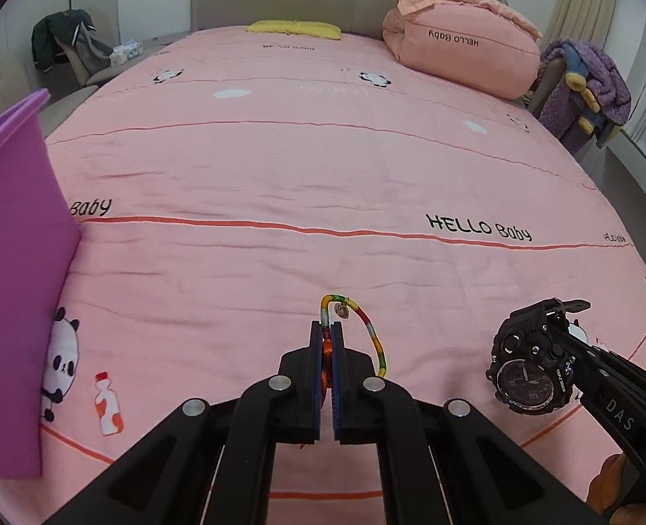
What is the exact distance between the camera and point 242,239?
261mm

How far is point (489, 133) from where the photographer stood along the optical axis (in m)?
0.560

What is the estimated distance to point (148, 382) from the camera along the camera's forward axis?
0.168 metres

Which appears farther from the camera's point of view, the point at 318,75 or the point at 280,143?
the point at 318,75

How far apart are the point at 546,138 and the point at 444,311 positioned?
1.028m

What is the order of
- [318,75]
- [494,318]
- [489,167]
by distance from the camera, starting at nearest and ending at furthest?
[494,318] < [489,167] < [318,75]

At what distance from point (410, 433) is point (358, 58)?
1.077 m

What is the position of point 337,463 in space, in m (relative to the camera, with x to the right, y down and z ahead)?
(0.010, 0.142, 0.155)

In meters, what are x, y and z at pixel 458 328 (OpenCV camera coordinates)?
(0.128, 0.062, 0.231)

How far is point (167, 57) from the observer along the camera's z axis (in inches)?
26.70

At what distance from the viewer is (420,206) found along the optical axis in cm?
32.6

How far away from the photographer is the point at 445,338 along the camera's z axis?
22.3cm

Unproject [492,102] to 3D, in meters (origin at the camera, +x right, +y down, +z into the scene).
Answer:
(0.674, -0.639, 0.798)

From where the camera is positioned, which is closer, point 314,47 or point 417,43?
point 417,43

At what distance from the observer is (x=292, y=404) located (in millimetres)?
67

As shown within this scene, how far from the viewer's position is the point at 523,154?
1.746ft

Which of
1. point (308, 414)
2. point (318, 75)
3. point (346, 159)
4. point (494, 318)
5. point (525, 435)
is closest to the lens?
point (308, 414)

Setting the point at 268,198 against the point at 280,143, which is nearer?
the point at 268,198

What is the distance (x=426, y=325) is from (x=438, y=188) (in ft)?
0.715

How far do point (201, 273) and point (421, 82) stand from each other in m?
0.892

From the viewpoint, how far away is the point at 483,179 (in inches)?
15.91

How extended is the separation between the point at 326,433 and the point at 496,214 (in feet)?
1.223

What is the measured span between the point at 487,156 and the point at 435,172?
213mm
